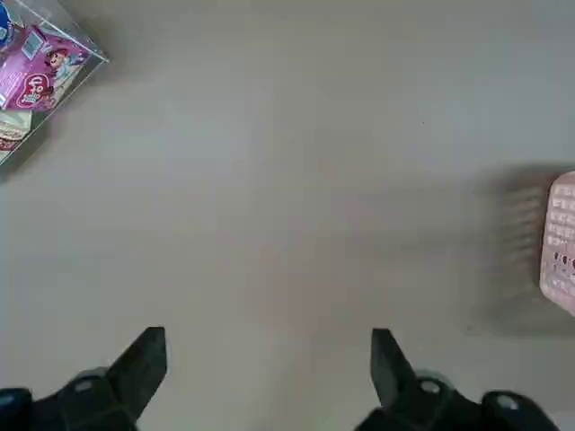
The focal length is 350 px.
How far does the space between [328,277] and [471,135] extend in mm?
352

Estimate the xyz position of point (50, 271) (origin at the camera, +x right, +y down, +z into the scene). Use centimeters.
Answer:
(-45.6, 9.8, 66.1)

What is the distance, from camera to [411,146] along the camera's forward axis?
0.602 meters

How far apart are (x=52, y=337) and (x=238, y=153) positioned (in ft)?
1.705

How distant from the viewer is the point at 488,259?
632 mm

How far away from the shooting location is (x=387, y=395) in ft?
0.392

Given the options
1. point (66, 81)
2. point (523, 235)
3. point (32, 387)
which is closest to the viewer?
point (66, 81)

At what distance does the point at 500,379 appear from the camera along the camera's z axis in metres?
0.670

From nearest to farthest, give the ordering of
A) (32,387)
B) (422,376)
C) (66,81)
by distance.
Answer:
(422,376)
(66,81)
(32,387)

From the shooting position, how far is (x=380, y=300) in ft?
2.132

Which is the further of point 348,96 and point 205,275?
point 205,275

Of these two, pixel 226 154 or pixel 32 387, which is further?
pixel 32 387

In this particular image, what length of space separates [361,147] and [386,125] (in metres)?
0.057

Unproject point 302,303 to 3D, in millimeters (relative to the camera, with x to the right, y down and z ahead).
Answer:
(25, 157, 656)

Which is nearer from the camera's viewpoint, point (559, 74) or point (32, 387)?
point (559, 74)

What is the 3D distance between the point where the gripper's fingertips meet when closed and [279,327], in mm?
532

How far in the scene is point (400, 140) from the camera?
1.971 ft

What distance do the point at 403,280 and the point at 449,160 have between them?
0.753ft

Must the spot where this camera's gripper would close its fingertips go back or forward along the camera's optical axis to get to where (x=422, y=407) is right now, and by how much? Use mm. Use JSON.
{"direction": "back", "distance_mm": 69}

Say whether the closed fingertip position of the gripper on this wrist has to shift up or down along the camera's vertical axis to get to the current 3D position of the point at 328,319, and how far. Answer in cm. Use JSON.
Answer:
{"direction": "down", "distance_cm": 13.6}

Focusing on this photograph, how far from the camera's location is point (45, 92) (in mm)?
557

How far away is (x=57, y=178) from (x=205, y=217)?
0.280m

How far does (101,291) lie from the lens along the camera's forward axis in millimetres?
664

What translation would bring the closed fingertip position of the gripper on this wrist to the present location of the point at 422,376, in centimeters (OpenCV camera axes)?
(4.6, -0.6, -5.8)

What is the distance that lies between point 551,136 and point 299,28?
467 millimetres

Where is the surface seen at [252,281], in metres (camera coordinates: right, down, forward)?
(-0.067, 0.114, 0.651)

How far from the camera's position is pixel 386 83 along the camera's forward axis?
0.586 meters
